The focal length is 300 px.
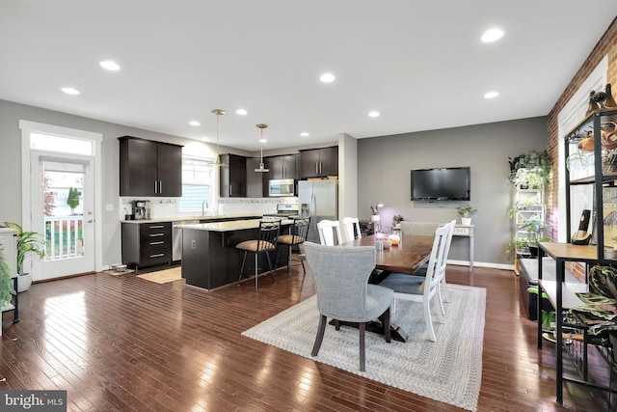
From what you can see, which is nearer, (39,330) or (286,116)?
(39,330)

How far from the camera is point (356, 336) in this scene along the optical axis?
8.83ft

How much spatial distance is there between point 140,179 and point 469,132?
6264mm

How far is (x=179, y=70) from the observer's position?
3.27 m

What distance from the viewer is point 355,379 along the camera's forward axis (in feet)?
6.78

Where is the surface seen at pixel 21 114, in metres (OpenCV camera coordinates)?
(-4.19, -1.34, 4.35)

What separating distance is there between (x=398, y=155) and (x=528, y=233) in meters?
2.73

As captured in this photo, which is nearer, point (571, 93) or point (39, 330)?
point (39, 330)

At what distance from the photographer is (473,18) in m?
2.35

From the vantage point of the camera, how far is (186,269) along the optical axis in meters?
4.38

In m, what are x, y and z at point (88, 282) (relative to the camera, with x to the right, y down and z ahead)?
(-3.40, 1.17, 4.59)

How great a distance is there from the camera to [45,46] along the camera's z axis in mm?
2760

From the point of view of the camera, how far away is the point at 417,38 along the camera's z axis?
2631mm

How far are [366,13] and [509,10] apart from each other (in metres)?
1.06

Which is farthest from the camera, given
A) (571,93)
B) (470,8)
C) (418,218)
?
(418,218)

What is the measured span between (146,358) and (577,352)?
136 inches

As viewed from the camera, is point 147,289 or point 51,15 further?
point 147,289

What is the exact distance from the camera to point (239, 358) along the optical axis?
7.72 feet

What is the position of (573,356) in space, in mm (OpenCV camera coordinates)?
(2000, 1137, 2250)

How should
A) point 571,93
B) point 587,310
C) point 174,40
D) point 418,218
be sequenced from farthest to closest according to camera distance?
point 418,218, point 571,93, point 174,40, point 587,310

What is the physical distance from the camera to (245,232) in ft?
15.3

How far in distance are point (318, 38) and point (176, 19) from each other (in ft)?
3.81

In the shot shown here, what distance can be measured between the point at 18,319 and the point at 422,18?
4.78m
